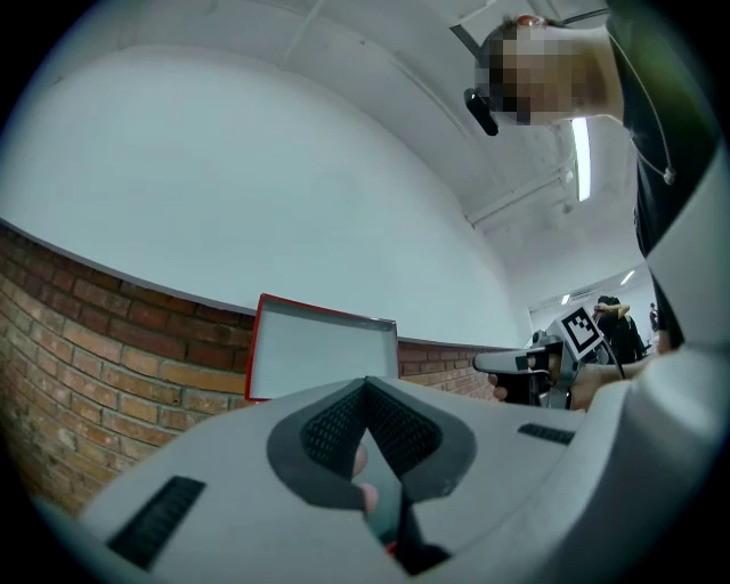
Estimate the real-world distance between the spot at x=261, y=156 and the spot at x=464, y=212.
approx 2.07 m
Quick one: depth of the spot at x=261, y=156?
I'd estimate 0.39 m.
Which is the more distant of the spot at x=380, y=234 and the spot at x=516, y=283?
Farther: the spot at x=516, y=283
Distance of the spot at x=464, y=212 from the lens?
About 1.75 m from the camera.
Is the spot at x=258, y=217 in excess of 0.64 m from the lens? Yes or no?
no
Which object lies further away from the lens, the spot at x=510, y=331 or the spot at x=492, y=156?
The spot at x=510, y=331, by depth.
